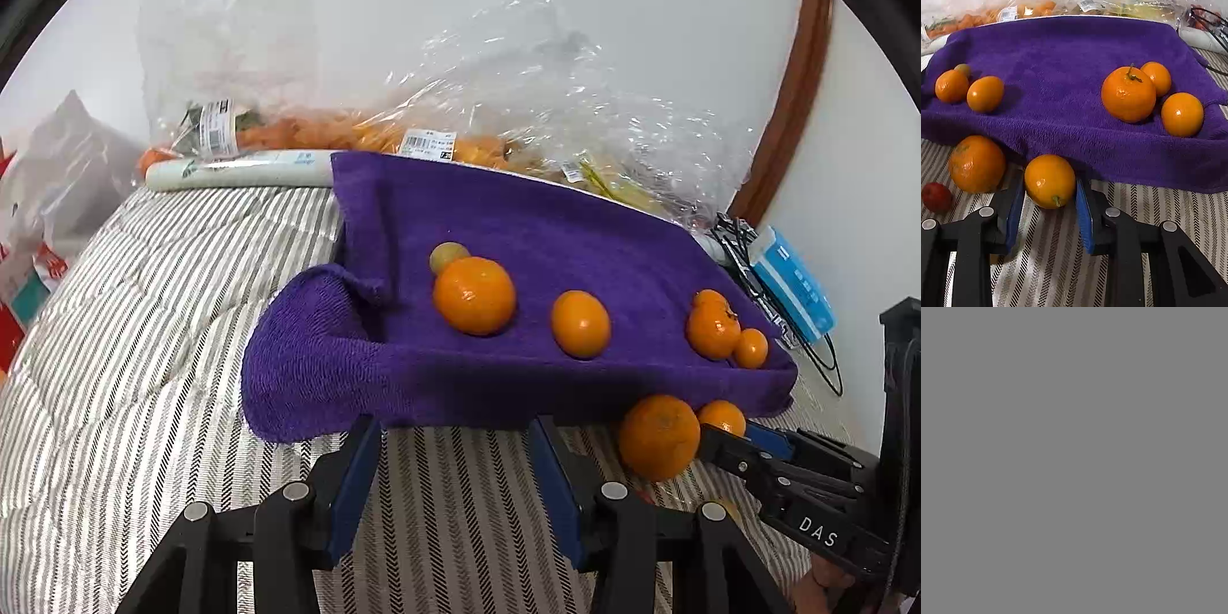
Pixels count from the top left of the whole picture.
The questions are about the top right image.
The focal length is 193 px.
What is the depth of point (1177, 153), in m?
0.09
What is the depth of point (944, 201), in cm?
11.8
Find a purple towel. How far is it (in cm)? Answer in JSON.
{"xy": [1061, 61], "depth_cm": 22.1}
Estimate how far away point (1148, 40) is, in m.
0.21
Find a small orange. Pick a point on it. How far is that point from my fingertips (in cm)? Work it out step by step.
Where the fingertips would meet: at (1050, 179), depth: about 12.9 cm
Small orange: at (1049, 181), depth: about 10.1 cm
Ahead = object depth - fingertip depth = 10.1 - 12.9 = -2.8 cm
Right of the fingertips: about -0.1 cm
Down from the fingertips: about -0.7 cm
Straight-line distance = sqrt(ahead^2 + right^2 + down^2) = sqrt((-2.8)^2 + (-0.1)^2 + (-0.7)^2) = 2.9 cm
